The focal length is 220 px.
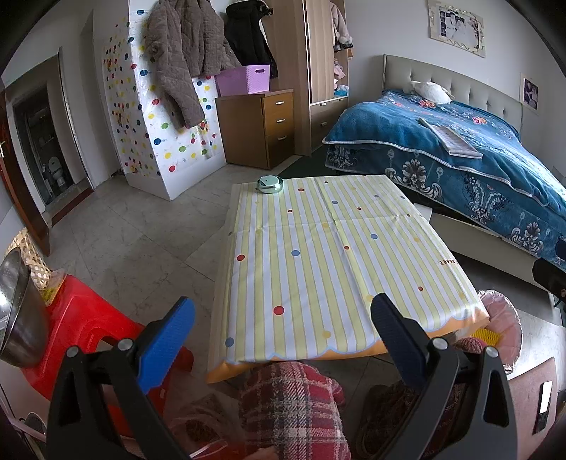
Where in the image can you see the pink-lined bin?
(506, 318)

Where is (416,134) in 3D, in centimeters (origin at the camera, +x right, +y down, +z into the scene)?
(40.9, -31.8, 51.9)

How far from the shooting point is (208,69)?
104.4 centimetres

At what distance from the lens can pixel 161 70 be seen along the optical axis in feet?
2.584

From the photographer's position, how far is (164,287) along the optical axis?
83.8 cm

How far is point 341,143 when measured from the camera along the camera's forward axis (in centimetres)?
62.6

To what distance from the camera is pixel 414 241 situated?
14.87 inches

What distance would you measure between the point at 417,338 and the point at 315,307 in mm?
236

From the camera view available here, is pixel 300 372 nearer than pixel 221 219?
Yes

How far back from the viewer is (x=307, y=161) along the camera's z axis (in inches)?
63.82

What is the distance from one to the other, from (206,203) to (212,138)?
55.8 centimetres

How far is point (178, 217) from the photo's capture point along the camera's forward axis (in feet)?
3.978

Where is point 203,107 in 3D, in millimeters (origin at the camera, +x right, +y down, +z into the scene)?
(-560, -933, 1274)

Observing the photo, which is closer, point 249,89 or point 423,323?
point 423,323

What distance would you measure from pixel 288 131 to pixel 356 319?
1.575 metres

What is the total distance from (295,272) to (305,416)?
220 mm

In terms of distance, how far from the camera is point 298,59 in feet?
3.866

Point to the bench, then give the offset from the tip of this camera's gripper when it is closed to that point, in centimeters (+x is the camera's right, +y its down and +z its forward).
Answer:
[340,269], offset (9.3, 1.4, 21.2)
